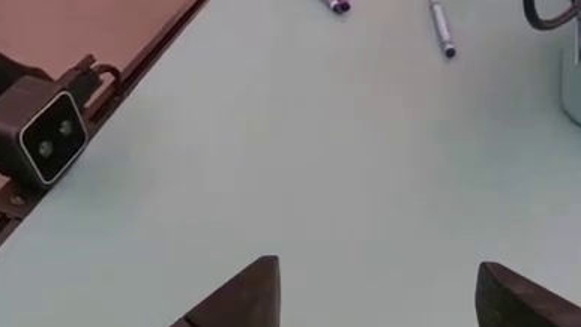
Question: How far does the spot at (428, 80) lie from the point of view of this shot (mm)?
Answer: about 413 mm

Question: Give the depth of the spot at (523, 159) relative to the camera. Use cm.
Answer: about 37.0 cm

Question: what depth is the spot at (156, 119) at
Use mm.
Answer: about 351 mm

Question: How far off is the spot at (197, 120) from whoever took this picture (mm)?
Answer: about 354 mm

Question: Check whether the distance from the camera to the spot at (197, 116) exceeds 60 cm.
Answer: no

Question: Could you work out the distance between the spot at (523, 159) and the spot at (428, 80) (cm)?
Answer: about 10.3 cm

